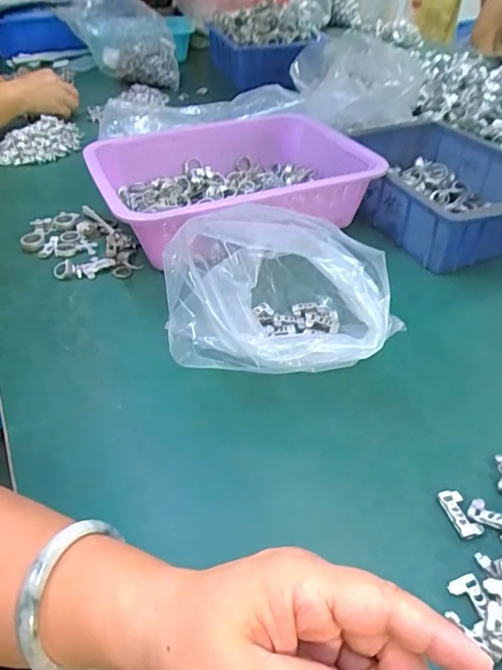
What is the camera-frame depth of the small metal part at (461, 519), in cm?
30.6
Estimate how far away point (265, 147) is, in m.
0.540
